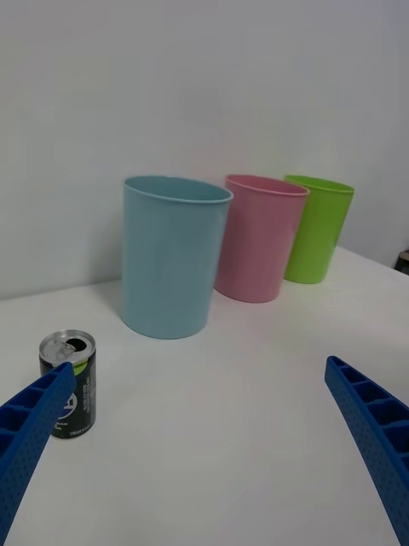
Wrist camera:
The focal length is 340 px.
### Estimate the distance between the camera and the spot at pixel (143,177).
53.4 cm

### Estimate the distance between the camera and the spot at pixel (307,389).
45.2 cm

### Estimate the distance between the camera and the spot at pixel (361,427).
11.0 cm

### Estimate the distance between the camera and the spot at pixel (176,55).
56.0 cm

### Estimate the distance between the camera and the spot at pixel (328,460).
35.4 cm

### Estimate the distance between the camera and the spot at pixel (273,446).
36.3 cm

